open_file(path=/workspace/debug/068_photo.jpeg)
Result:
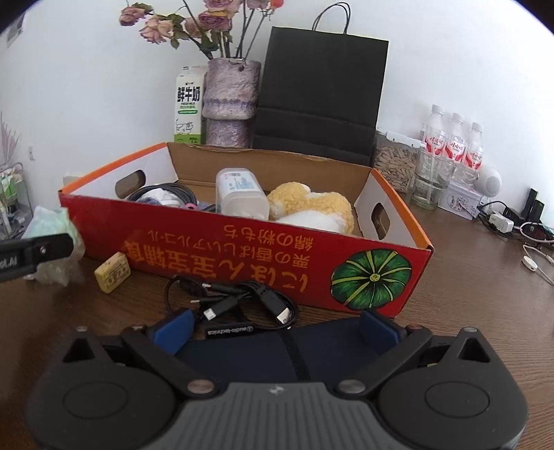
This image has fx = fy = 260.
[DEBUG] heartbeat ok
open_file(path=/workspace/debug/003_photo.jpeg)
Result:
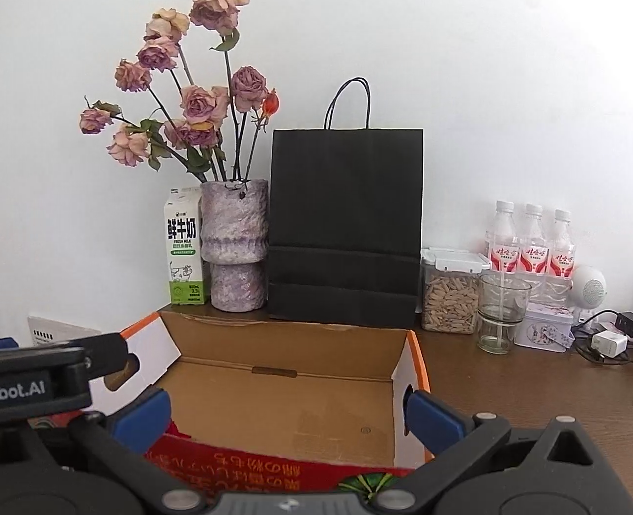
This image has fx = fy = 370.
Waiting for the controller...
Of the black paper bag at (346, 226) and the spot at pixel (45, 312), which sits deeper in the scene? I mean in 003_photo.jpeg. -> the spot at pixel (45, 312)
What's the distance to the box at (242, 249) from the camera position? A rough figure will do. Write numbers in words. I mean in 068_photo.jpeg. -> one hundred seventy-six millimetres
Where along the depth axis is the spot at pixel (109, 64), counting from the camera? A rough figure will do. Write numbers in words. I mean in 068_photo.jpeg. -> five hundred seventy-five millimetres
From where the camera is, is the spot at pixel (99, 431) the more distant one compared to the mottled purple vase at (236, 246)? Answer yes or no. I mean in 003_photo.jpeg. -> no
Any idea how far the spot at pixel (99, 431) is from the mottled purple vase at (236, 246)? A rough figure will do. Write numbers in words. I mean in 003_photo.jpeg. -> five hundred seventy-two millimetres
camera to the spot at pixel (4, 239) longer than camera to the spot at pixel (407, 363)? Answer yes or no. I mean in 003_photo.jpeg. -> yes
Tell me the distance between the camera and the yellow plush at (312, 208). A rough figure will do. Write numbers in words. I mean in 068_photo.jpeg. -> two hundred thirty-five millimetres
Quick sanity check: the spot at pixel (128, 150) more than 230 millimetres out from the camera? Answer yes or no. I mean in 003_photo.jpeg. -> yes
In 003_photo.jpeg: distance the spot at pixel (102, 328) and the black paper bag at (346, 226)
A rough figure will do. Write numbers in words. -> seven hundred seventy-five millimetres
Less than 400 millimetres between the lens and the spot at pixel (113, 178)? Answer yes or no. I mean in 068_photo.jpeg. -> yes
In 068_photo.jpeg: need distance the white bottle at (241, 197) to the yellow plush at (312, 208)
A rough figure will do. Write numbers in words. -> sixty-eight millimetres
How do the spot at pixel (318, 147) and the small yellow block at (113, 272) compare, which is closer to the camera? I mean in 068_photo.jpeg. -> the small yellow block at (113, 272)
